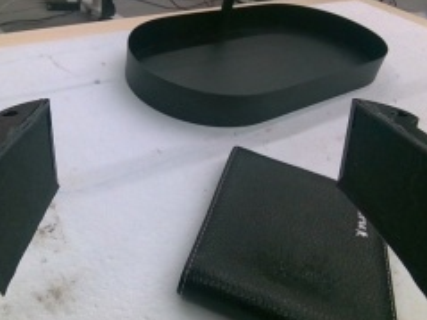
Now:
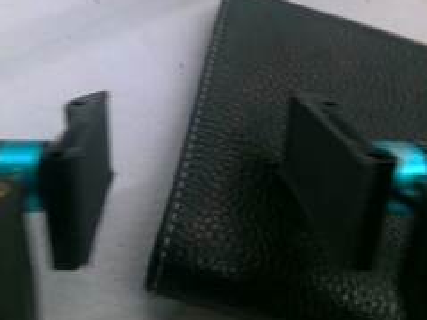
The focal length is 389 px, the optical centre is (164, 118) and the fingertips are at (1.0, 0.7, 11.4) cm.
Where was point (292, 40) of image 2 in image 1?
[269, 180]
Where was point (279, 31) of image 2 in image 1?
[262, 175]
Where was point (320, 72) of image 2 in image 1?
[285, 199]
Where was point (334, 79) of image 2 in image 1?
[293, 204]
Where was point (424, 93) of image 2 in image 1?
[349, 216]
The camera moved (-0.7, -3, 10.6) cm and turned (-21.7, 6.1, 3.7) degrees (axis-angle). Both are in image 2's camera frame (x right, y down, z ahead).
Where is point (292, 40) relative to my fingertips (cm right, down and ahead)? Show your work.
Match in image 1: (269, 180)
Lens distortion: small
Without the rotation = (269, 180) rotated by (21.7, -6.1, -3.7) degrees = (225, 25)
Parallax in x = 225 - 292 = -67 px
Pixels from centre = 225 - 164 = 61 px
Depth = (focal length * move right - pixels from centre * move ahead) / parallax = (389 * (-0.7) - 61 * 10.6) / (-67) = (-272.3 - 646.6) / (-67) = -918.9 / (-67) = 13.7 cm
Right of the camera = (x - centre x) * depth / focal length = (292 - 164) * 13.7 / 389 = 4.5 cm
Down from the camera = (y - centre y) * depth / focal length = (40 - 118) * 13.7 / 389 = -2.7 cm
From the fingertips = (right, down, depth) - fingertips = (4.5, -2.7, 13.7) - (1.0, 0.7, 11.4) = (3.5, -3.4, 2.3) cm
Is that point where the fingertips would close? no
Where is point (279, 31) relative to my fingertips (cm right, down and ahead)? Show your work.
Match in image 1: (262, 175)
Lens distortion: small
Without the rotation = (262, 175) rotated by (21.7, -6.1, -3.7) degrees = (219, 21)
Parallax in x = 219 - 279 = -60 px
Pixels from centre = 219 - 164 = 55 px
Depth = (focal length * move right - pixels from centre * move ahead) / parallax = (389 * (-0.7) - 55 * 10.6) / (-60) = (-272.3 - 583) / (-60) = -855.3 / (-60) = 14.3 cm
Right of the camera = (x - centre x) * depth / focal length = (279 - 164) * 14.3 / 389 = 4.2 cm
Down from the camera = (y - centre y) * depth / focal length = (31 - 118) * 14.3 / 389 = -3.2 cm
From the fingertips = (right, down, depth) - fingertips = (4.2, -3.2, 14.3) - (1.0, 0.7, 11.4) = (3.2, -3.9, 2.9) cm
Is that point where the fingertips would close? no
